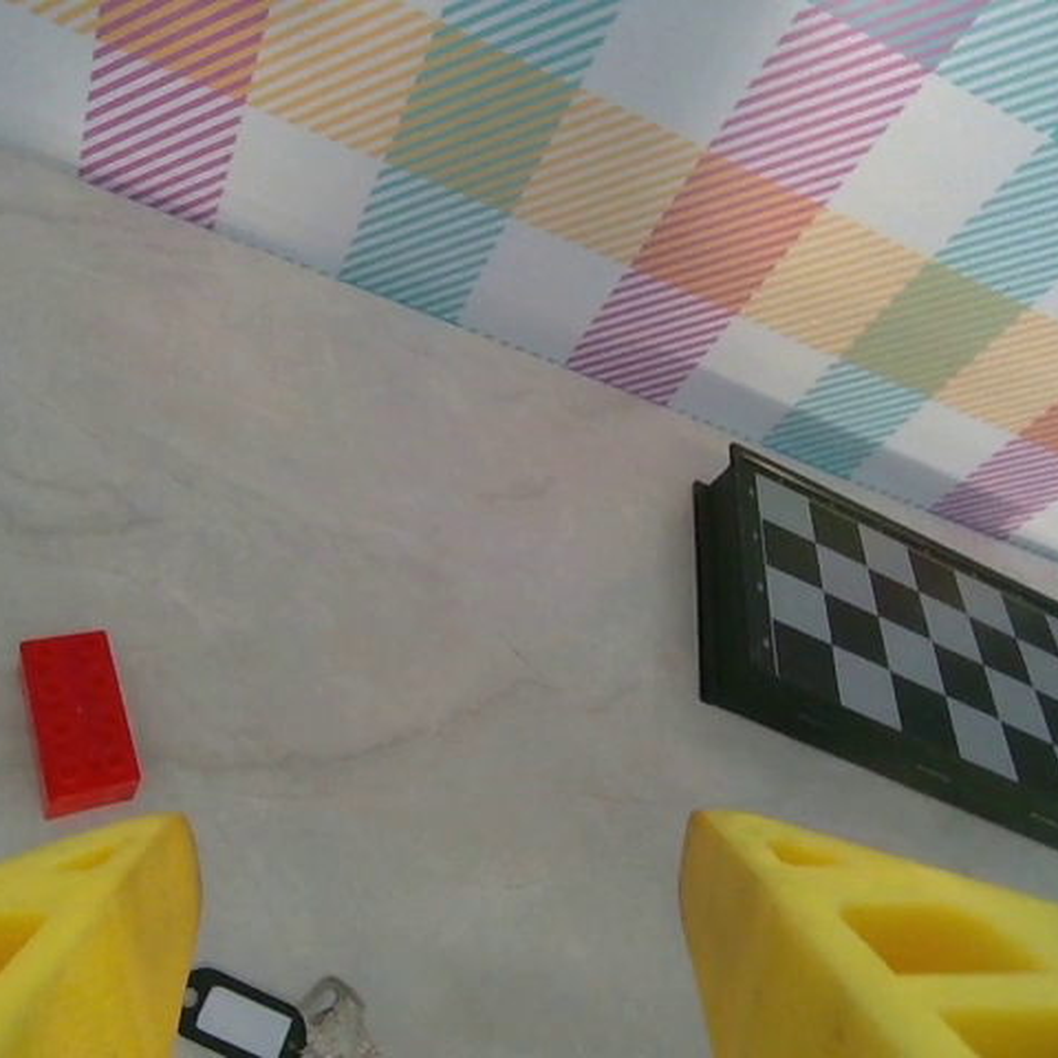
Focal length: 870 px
Reading the image from left to right, which do you come to first, the black key at (243, 1017) or the red block at (78, 719)?
A) the black key
B) the red block
B

After turning the printed photo 360 degrees, which side of the black key at (243, 1017) is the red block at (78, 719) on, right or left?
A) left
B) right
A

After a quarter turn clockwise of the image, which of the black key at (243, 1017) or the red block at (78, 719) lies closer to the right edge?
A) the black key
B) the red block
B

